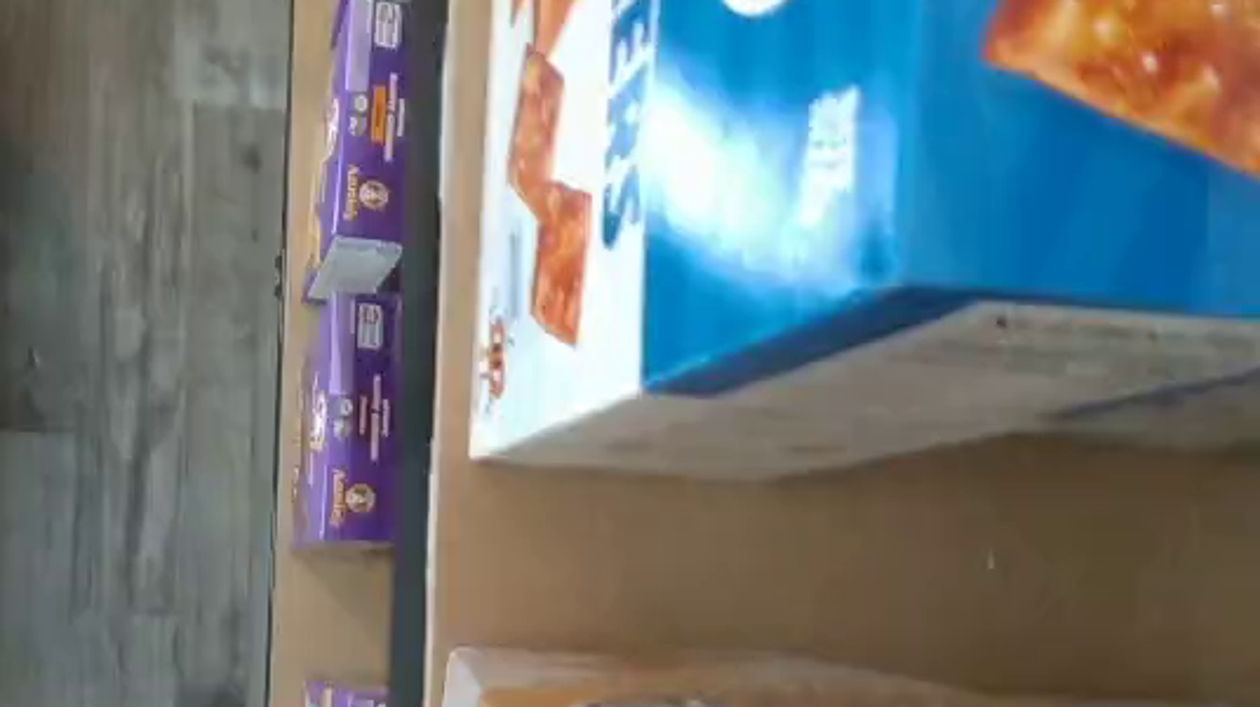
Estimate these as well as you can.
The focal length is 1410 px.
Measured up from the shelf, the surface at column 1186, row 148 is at 216 mm.
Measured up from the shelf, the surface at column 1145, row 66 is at 217 mm.
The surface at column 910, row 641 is 0 mm above the shelf.
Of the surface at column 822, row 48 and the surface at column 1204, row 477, the surface at column 1204, row 477 is lower.
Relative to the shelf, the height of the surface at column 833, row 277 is 197 mm.
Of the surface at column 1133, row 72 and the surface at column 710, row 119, the surface at column 710, row 119 is lower.
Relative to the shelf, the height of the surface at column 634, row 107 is 125 mm.
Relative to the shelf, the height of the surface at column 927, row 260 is 211 mm.
